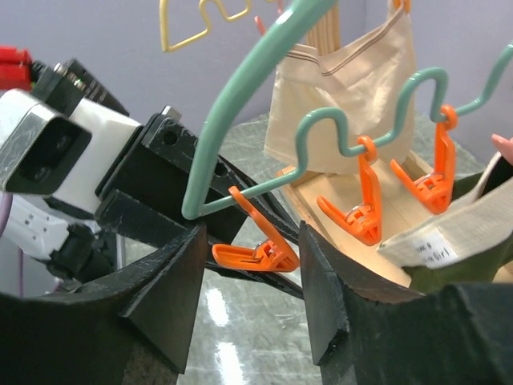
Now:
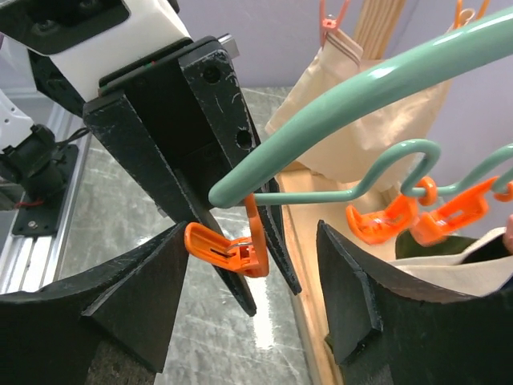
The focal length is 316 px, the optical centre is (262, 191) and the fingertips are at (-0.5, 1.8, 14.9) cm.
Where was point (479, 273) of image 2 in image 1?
[499, 200]
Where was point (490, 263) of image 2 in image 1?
[504, 188]
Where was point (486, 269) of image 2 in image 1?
[503, 194]
